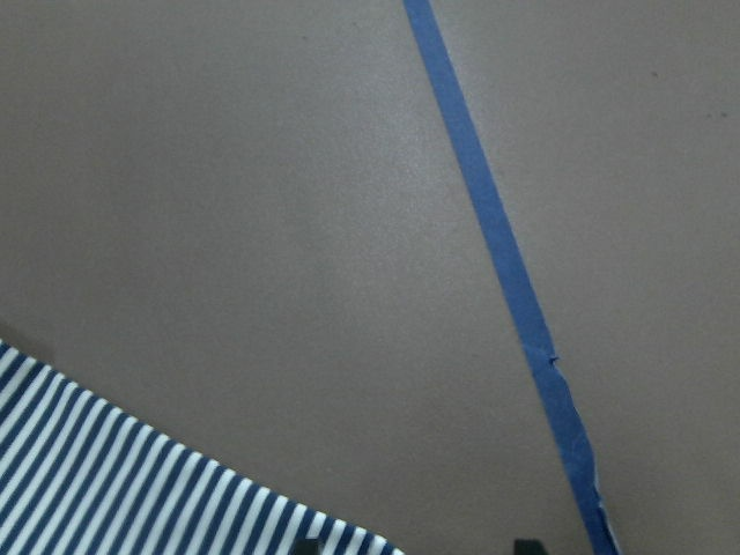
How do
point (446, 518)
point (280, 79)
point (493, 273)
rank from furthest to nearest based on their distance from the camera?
1. point (280, 79)
2. point (493, 273)
3. point (446, 518)

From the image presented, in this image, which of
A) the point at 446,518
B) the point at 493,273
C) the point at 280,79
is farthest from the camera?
the point at 280,79

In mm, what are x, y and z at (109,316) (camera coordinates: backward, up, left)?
(-186, -14, 91)

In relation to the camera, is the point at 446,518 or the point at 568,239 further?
the point at 568,239

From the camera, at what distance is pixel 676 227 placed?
0.18 metres

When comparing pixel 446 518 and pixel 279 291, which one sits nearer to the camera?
pixel 446 518

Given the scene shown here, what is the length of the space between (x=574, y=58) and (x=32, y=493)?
0.24 meters

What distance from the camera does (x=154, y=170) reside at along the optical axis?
20.2 cm

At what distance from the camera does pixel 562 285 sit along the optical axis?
0.592ft

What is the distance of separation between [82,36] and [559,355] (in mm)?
226

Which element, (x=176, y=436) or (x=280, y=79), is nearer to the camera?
(x=176, y=436)

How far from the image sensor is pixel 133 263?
19.1cm

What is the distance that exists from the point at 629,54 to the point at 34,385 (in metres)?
0.25

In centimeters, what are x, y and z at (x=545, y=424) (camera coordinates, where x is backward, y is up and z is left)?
(-16.8, -4.7, -5.4)

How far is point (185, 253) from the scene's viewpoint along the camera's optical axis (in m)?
0.19

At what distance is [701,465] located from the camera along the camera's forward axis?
0.531 feet

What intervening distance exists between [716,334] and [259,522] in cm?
15.7

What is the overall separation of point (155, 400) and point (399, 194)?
109 millimetres

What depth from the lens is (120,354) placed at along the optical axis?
7.17 inches

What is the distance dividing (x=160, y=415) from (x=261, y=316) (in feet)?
0.15

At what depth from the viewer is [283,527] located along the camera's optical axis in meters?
0.16

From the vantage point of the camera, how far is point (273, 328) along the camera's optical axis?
18.2cm

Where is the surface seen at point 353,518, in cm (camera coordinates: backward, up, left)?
(-16.3, -7.4, 0.6)
